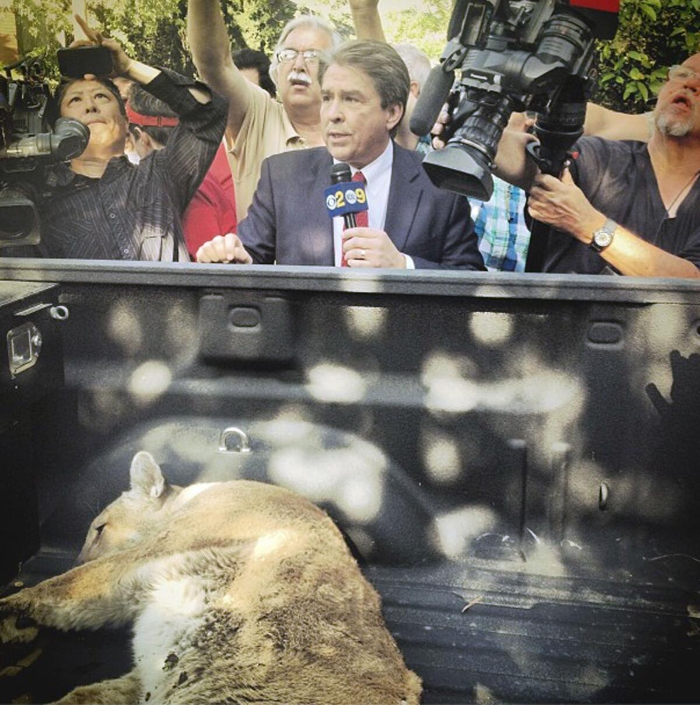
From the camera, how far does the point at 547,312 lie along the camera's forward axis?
2.85 meters

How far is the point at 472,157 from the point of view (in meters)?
2.80

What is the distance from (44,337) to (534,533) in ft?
5.39

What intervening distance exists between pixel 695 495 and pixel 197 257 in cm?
168

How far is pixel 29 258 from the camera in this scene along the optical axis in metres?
3.08

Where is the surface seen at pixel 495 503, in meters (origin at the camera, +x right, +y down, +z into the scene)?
(0.45, 0.46, 2.95)

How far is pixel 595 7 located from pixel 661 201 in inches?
22.5

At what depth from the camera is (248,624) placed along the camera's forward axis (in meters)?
2.71

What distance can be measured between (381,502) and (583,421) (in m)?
0.66

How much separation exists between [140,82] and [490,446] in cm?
152

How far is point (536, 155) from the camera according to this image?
2.85 meters

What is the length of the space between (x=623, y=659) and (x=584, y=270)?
1.11m

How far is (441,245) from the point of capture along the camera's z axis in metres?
2.97

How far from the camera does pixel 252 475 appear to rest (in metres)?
3.02

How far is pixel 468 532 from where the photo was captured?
2980 millimetres

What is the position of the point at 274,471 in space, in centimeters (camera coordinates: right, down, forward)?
(-24, 37, 301)

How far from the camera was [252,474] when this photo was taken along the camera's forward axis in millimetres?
3018

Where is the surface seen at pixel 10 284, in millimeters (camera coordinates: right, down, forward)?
(-1073, -215, 3047)
